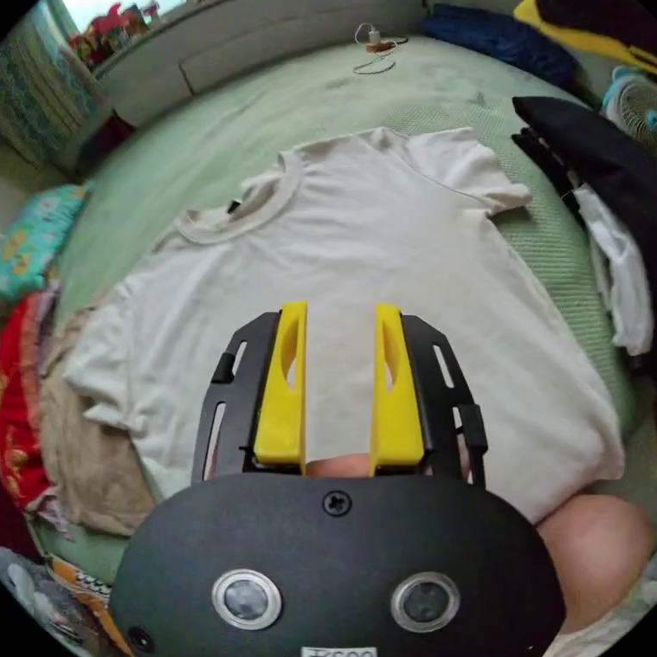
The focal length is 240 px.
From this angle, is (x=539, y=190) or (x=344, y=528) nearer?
(x=344, y=528)

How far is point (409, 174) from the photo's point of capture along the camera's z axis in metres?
0.316

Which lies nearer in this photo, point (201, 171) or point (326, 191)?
point (326, 191)

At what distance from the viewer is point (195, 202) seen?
0.396 meters

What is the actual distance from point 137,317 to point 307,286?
301mm

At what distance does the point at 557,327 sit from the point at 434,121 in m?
0.449

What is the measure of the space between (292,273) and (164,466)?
323 millimetres

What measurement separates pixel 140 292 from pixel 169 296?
0.275ft

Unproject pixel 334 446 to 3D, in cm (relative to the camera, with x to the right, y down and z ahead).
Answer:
(0.5, 12.4, 24.0)

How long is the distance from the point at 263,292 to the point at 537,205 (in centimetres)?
42.6

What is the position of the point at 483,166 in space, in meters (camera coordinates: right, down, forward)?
(0.252, -0.265, 0.294)

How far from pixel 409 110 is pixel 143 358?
2.284ft

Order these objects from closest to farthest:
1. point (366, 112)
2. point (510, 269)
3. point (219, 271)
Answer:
1. point (510, 269)
2. point (219, 271)
3. point (366, 112)

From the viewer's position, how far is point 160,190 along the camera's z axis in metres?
0.459

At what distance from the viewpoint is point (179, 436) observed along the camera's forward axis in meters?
0.272

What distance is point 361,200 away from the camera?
0.316 metres

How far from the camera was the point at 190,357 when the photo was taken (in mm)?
296

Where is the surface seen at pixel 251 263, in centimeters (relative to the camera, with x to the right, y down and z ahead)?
(-10.7, -8.9, 32.0)

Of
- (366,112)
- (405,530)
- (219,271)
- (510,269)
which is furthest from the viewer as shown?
(366,112)

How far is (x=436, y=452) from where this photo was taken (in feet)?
0.206

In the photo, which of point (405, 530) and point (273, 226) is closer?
point (405, 530)

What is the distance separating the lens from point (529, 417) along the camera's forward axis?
0.200 metres

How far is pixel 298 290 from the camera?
29.6cm
